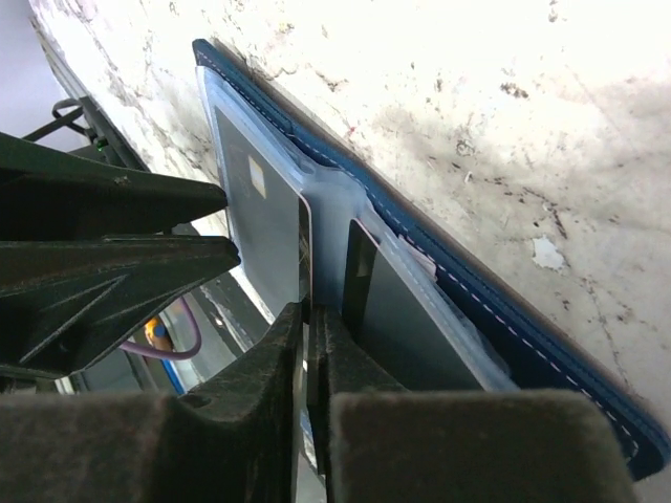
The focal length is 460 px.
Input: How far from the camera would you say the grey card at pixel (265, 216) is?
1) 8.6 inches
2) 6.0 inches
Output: 2) 6.0 inches
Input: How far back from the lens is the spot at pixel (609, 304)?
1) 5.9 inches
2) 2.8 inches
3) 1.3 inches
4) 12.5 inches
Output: 2) 2.8 inches
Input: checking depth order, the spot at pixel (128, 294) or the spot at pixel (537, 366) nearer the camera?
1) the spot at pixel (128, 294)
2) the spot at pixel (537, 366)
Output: 2) the spot at pixel (537, 366)
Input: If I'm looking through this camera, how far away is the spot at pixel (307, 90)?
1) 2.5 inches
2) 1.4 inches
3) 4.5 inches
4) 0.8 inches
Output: 3) 4.5 inches
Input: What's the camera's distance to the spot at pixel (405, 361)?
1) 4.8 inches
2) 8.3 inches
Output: 1) 4.8 inches
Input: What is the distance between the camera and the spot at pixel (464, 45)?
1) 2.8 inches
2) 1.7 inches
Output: 1) 2.8 inches
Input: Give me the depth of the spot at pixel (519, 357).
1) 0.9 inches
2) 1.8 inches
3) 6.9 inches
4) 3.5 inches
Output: 4) 3.5 inches
